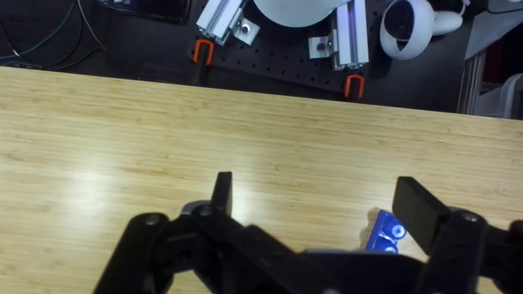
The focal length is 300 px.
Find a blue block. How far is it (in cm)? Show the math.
Location: (382, 232)
Edges: (372, 229), (400, 239)
Size in pixels = sqrt((400 - 372)**2 + (239 - 229)**2) = 30 px
Physical size ~ 4.0 cm
Distance from the camera = focal length * physical size / size in pixels = 300 * 4.0 / 30 = 40.0 cm
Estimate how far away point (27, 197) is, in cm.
44.3
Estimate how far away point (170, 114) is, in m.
0.437
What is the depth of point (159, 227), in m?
0.102
